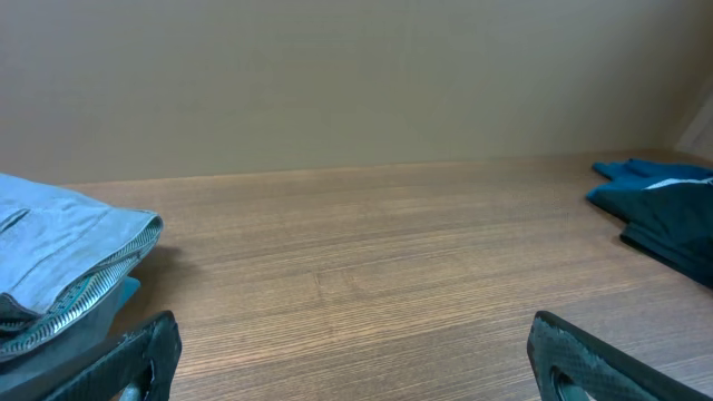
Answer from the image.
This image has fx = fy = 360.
how far the point at (324, 336) from the point at (628, 71)
Use cm. Answer: About 79.5 cm.
What's the z-distance of the point at (665, 320) from the camera? Use cm. Answer: About 35.9 cm.
Report the depth value at the point at (33, 96). Use cm. Answer: About 46.7 cm.
How distant is the point at (269, 363) from the point at (33, 96)? Use cm. Answer: About 47.7 cm.
Distance between the point at (627, 224) and the point at (524, 181) please
Use cm. Answer: About 16.9 cm.
